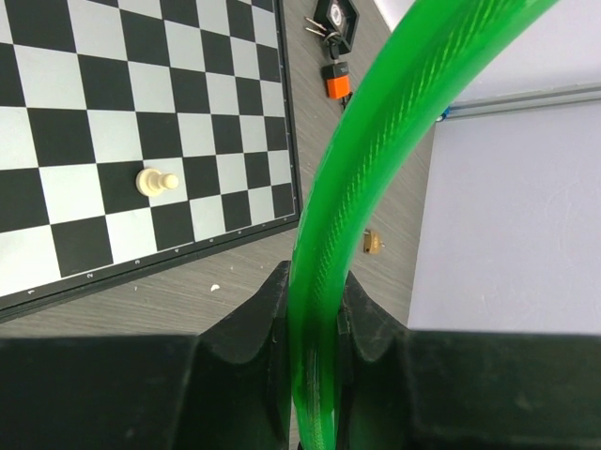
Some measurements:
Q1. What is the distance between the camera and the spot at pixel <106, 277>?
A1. ~28.8 centimeters

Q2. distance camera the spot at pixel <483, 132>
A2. ~87.0 centimeters

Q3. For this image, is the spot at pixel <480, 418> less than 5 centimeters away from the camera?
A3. Yep

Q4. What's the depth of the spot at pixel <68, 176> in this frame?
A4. ~26.5 centimeters

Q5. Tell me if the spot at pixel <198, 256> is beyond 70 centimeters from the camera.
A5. Nope

